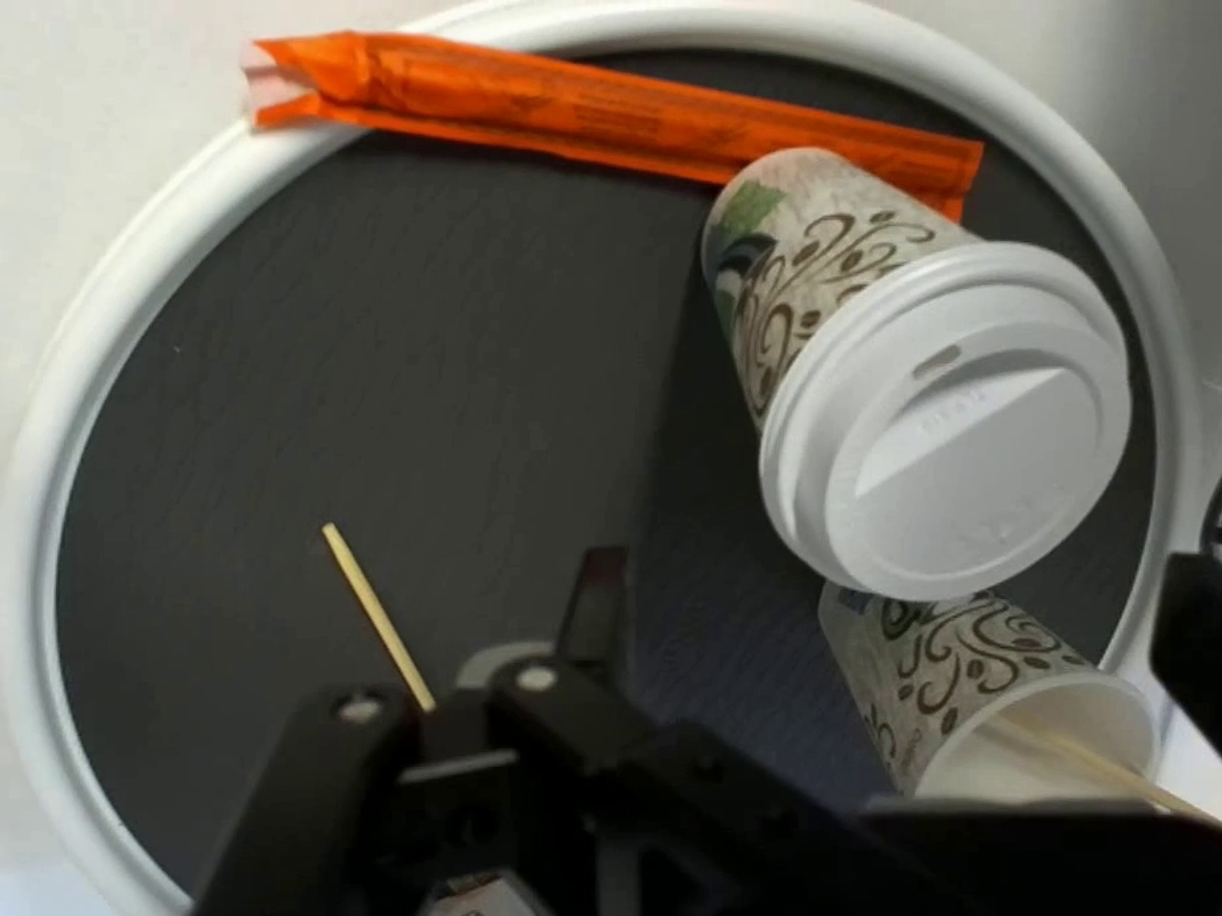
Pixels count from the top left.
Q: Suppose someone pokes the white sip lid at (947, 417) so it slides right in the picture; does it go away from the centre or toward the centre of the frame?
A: Away from the centre
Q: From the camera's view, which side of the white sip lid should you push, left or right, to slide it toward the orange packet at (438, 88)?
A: Right
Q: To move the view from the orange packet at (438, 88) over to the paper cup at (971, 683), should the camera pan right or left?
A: Right
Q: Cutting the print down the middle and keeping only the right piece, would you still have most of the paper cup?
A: Yes
